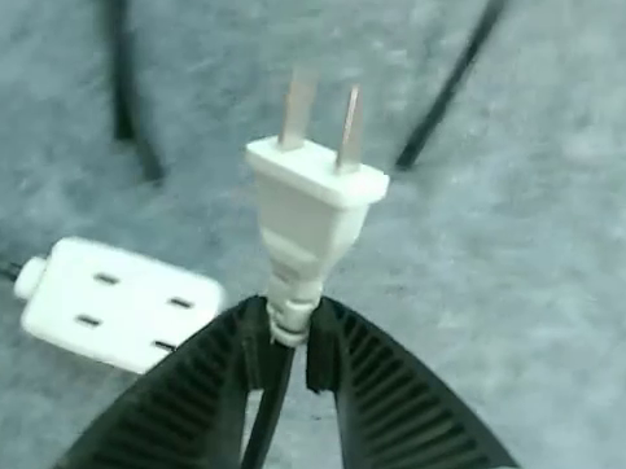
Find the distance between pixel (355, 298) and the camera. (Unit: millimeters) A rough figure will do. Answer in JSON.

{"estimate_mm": 179}

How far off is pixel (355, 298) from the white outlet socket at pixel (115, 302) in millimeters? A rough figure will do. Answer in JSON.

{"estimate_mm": 69}

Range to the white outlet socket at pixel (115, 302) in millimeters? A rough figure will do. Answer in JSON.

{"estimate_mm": 161}

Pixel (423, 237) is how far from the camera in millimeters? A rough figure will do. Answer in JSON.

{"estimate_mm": 178}

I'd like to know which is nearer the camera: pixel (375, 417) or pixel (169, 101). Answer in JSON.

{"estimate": "pixel (375, 417)"}

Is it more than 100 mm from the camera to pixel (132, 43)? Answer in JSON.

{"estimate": true}

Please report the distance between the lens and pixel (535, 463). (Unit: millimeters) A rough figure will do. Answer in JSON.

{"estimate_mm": 179}

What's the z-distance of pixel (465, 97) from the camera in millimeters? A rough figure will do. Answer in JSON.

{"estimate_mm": 177}

